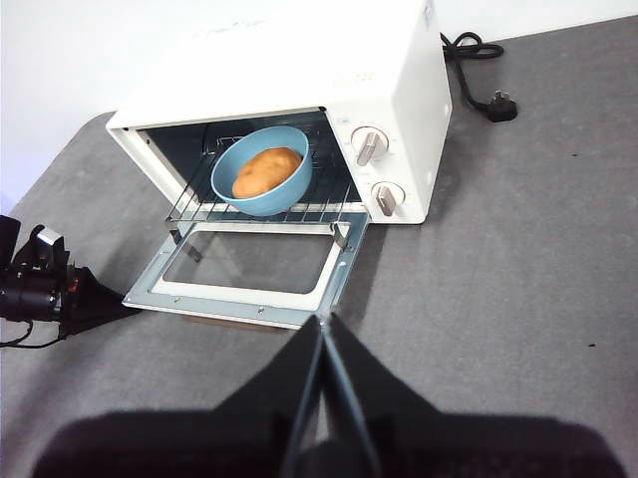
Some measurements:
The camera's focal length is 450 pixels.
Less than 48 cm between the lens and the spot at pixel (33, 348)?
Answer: no
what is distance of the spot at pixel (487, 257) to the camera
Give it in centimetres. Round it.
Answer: 49 cm.
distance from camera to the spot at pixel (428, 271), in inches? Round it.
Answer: About 20 in from the camera.
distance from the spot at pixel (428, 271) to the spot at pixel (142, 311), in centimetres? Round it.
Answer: About 39 cm.
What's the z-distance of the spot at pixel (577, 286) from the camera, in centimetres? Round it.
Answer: That's 43 cm.
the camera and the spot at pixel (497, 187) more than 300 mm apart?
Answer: yes
